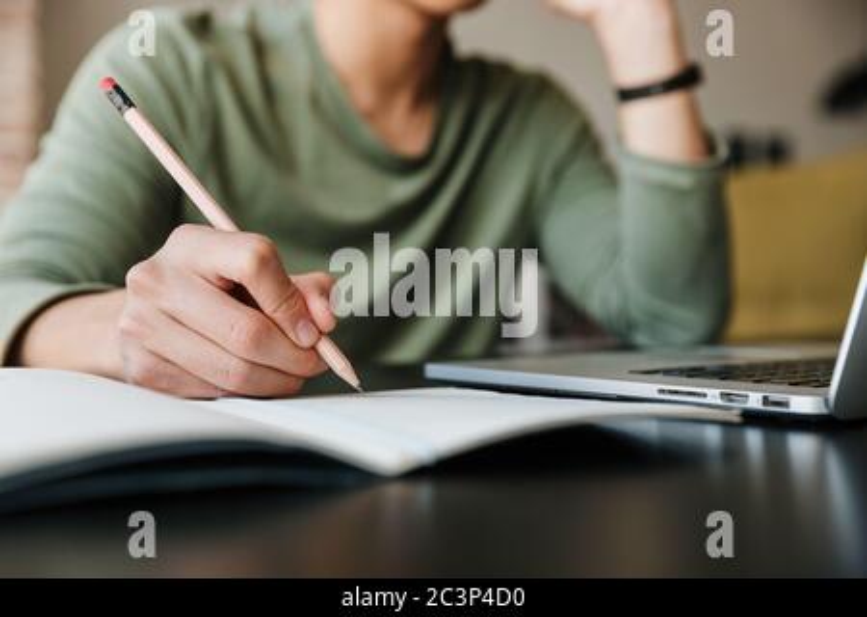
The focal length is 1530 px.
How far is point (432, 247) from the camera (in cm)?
126.2
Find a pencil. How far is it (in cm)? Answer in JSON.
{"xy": [205, 201], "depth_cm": 70.6}
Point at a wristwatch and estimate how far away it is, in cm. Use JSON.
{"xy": [663, 85], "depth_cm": 118.1}
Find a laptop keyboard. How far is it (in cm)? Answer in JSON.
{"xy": [758, 373], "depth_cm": 75.1}
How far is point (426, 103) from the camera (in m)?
1.295
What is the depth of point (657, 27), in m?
1.188
